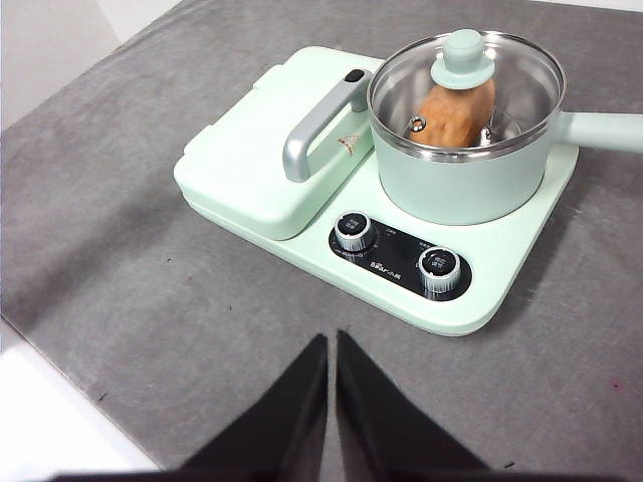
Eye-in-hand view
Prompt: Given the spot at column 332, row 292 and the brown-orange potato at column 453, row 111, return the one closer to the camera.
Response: The brown-orange potato at column 453, row 111.

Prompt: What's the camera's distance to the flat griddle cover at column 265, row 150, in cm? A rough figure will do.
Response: ~46 cm.

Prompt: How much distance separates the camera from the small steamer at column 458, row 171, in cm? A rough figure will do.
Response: ~35 cm.

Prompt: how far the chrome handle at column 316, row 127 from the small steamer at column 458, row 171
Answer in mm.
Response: ~139 mm.

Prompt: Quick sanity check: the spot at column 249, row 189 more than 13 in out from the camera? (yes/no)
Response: Yes.

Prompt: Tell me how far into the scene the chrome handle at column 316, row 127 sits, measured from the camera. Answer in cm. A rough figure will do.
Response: ~42 cm.

